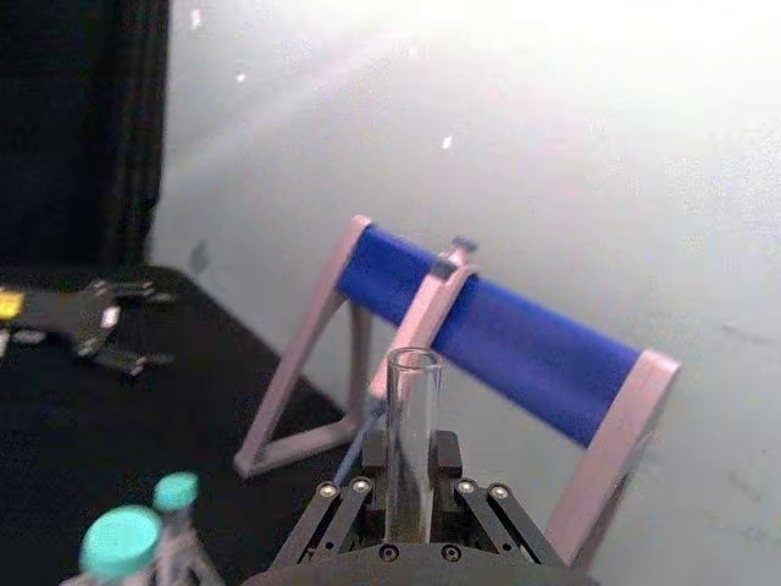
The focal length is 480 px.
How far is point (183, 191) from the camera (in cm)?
91.4
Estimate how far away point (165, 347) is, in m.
0.661
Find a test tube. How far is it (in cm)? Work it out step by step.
Pixel: (413, 503)
Endpoints: (386, 445), (433, 445)
Apparent span = 433 - 386 = 47 px
Actual span ~ 1.4 cm
Distance from the camera = focal length * actual span / apparent span = 480 * 1.4 / 47 = 14.3 cm
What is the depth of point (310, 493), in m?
0.484
